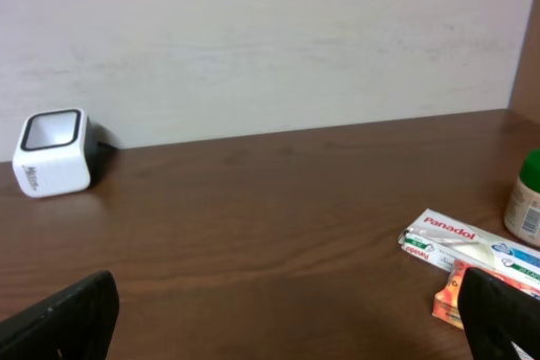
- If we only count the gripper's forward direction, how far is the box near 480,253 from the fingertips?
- 18.2 cm
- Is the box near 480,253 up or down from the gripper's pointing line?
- down
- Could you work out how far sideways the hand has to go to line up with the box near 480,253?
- 18.0 cm right
